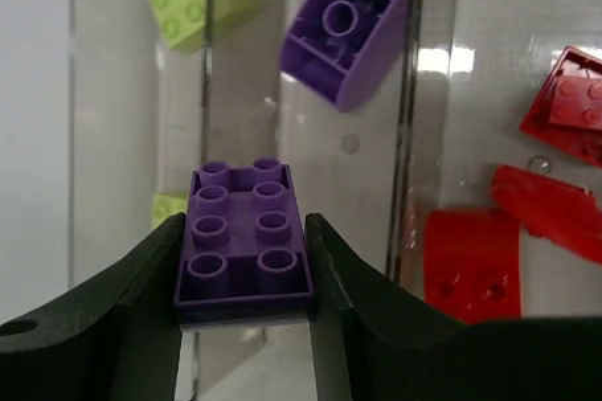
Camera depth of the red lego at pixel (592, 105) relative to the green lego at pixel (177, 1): closer.
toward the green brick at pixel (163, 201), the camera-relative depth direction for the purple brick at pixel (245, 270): farther
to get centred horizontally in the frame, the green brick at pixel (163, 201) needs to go right.
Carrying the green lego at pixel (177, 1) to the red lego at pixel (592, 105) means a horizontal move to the right in the frame.
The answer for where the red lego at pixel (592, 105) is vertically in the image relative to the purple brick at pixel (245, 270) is up.
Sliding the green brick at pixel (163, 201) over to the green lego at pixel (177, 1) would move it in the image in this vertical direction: up.
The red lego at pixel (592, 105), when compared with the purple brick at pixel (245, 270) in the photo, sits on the right.
